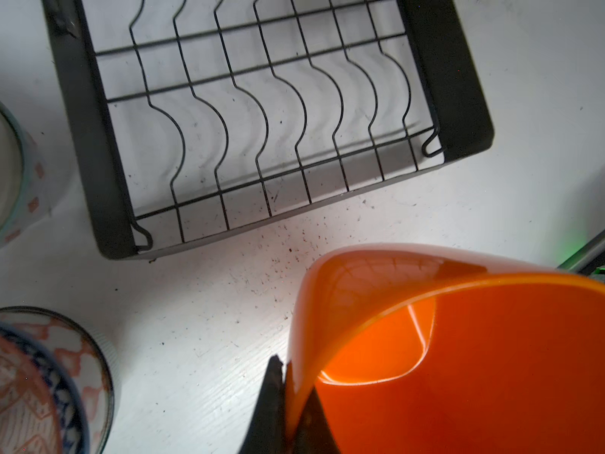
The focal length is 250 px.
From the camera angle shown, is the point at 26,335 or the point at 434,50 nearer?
the point at 26,335

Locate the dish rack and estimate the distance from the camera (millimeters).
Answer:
(445, 78), 225 millimeters

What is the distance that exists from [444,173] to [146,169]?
0.285m

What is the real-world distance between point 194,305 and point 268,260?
72 mm

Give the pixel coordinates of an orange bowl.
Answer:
(473, 353)

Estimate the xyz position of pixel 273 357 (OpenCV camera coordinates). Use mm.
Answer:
(-11, 44, 92)

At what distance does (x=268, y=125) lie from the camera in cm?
22.3

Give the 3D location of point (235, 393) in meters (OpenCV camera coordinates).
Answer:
(-0.058, 0.133, 0.218)

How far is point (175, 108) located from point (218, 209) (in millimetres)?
88

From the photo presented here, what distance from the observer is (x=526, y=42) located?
0.306 m

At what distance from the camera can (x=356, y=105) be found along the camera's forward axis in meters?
0.244

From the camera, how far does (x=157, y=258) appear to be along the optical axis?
0.210 metres

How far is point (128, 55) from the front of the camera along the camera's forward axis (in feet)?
0.671

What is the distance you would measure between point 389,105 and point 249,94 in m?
0.137

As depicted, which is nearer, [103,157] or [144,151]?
[103,157]

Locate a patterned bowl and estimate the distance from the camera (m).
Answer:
(2, 384), 0.101 m

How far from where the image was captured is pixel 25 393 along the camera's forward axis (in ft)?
0.344

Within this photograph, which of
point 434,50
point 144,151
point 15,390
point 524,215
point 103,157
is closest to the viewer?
point 15,390

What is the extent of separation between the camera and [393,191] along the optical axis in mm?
255

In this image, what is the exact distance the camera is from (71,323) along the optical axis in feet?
0.483
